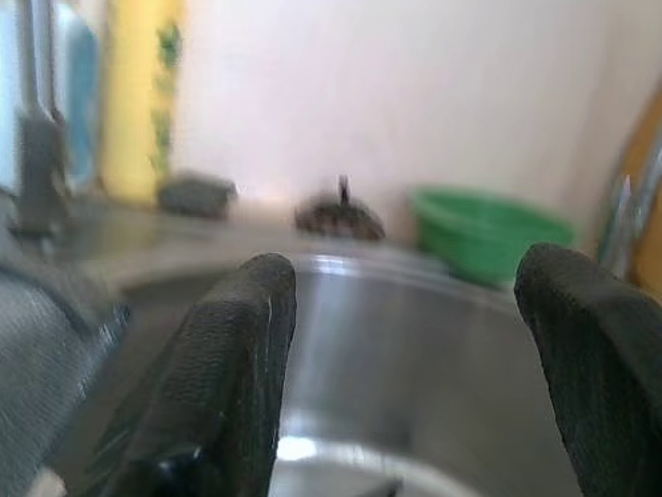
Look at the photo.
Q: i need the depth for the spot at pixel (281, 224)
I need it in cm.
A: 45.0 cm
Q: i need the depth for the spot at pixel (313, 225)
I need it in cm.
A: 45.1 cm
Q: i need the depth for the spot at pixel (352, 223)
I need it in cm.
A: 46.3 cm
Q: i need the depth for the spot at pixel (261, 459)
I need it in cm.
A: 7.3 cm
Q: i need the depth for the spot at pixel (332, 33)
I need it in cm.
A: 45.0 cm
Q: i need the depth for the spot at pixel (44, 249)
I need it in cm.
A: 32.9 cm
